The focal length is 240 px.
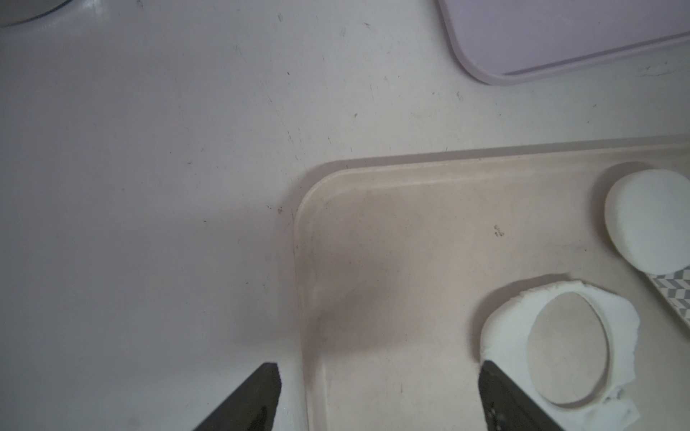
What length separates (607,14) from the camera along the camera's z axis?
17.2 cm

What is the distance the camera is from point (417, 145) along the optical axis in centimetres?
15.7

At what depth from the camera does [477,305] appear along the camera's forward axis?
154mm

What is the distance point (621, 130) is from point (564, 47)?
68 mm

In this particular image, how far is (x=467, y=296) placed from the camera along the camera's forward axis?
0.503ft

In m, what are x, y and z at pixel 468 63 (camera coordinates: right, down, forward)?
(0.073, -0.098, 0.157)

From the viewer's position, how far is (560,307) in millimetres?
158

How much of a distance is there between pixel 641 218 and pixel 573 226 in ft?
0.143

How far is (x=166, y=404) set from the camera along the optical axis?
13.6 centimetres

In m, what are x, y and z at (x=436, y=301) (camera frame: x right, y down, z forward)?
(0.050, 0.046, 0.152)

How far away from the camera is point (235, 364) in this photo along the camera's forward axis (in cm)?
14.1

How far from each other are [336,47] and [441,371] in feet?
0.673

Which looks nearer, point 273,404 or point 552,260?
point 273,404

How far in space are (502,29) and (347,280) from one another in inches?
7.45

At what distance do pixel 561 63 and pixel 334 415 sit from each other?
0.862ft

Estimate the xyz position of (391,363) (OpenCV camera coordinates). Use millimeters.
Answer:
(21, 80, 148)

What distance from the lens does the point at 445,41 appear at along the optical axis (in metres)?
0.164

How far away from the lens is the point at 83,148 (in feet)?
0.468

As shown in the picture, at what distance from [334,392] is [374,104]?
170 mm
